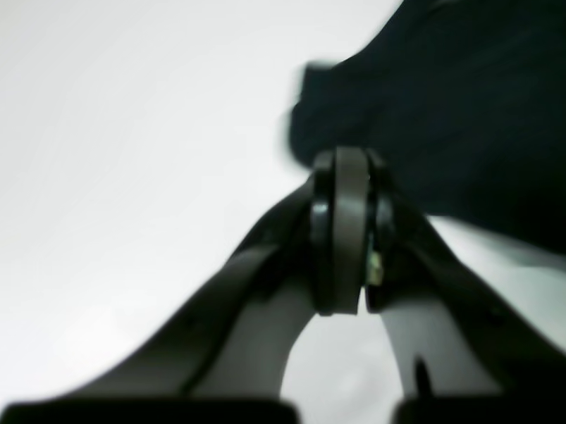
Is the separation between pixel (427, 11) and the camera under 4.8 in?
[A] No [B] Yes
A
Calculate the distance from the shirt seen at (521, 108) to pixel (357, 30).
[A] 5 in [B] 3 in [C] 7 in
A
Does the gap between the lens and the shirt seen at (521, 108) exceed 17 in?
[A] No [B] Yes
A
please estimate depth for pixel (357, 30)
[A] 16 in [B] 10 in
B
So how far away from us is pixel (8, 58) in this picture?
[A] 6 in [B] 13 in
B
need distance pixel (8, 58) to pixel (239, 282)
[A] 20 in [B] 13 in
B
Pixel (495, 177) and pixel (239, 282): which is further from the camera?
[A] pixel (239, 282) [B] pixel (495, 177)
B
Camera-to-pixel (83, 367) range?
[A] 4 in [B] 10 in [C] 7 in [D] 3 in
B
